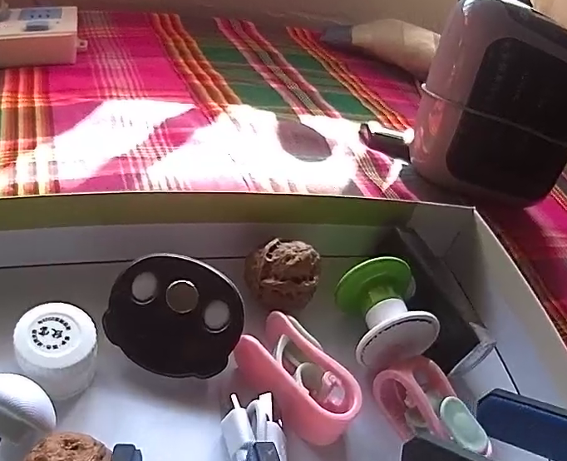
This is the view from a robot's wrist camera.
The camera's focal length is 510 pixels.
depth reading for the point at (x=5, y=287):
17 cm
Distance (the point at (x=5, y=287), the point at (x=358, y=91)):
33 cm
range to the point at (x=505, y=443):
18 cm
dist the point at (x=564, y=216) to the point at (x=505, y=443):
26 cm
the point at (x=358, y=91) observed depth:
42 cm
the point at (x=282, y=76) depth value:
40 cm
